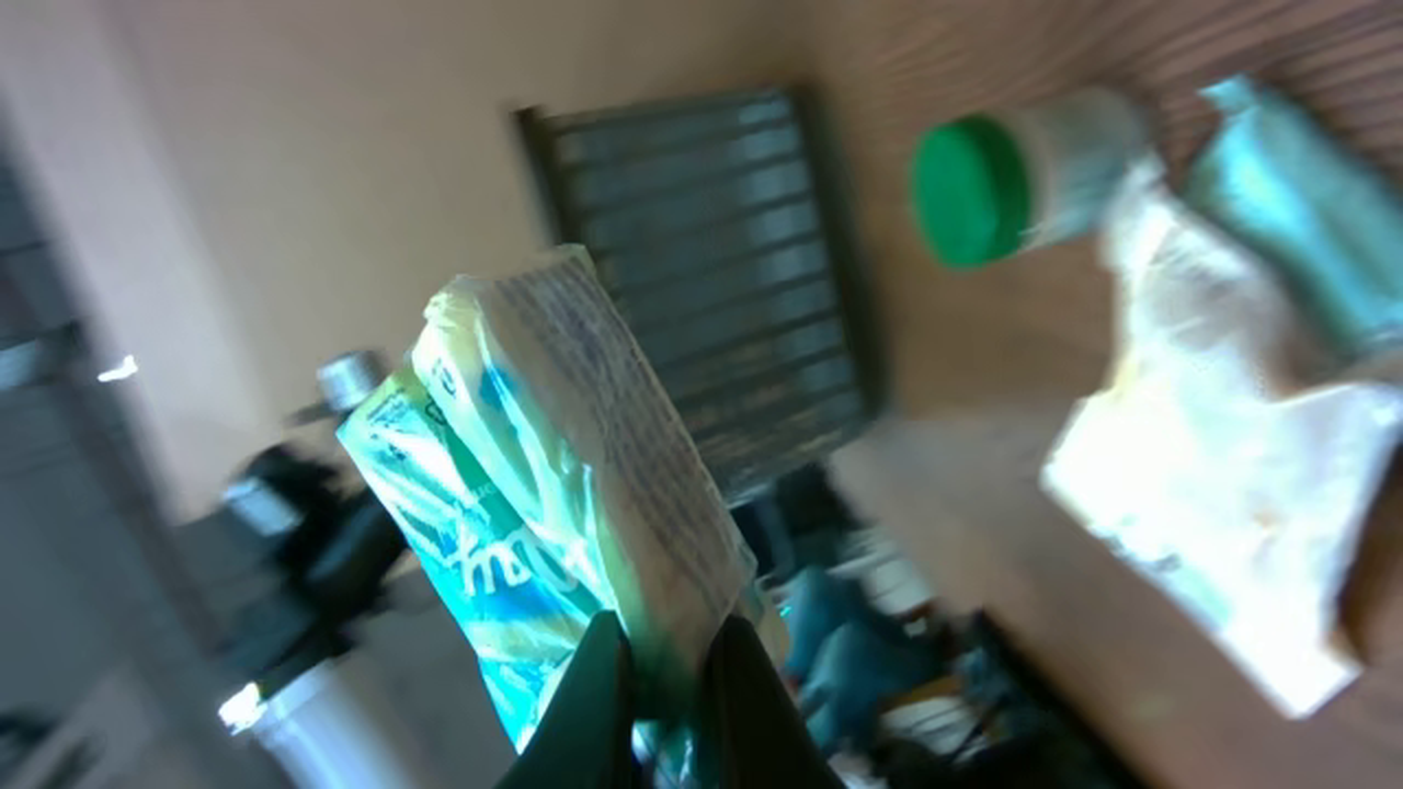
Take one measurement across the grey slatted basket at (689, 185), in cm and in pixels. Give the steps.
True size ≈ 35.1 cm
Opposite edges: (664, 102), (781, 474)
Size in the image = √((781 - 664)² + (474 - 102)²) = 390 px
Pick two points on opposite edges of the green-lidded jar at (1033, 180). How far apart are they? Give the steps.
True size ≈ 5.9 cm
Opposite edges: (1012, 111), (1053, 241)
Size in the image = √((1053 - 1012)² + (241 - 111)²) = 136 px
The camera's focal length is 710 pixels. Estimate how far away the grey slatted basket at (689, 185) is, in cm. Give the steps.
Distance from the camera = focal length · true size / size in the image = 710 · 35.1 / 390 = 63.9 cm
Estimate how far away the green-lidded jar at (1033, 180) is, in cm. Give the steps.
Distance from the camera = focal length · true size / size in the image = 710 · 5.9 / 136 = 30.8 cm
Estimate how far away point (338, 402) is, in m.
0.511
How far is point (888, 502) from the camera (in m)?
0.798
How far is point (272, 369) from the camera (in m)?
1.043
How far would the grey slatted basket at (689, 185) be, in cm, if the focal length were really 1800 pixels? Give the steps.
Distance from the camera = focal length · true size / size in the image = 1800 · 35.1 / 390 = 162.0 cm
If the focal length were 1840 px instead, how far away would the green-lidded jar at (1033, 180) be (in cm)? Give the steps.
Distance from the camera = focal length · true size / size in the image = 1840 · 5.9 / 136 = 79.8 cm
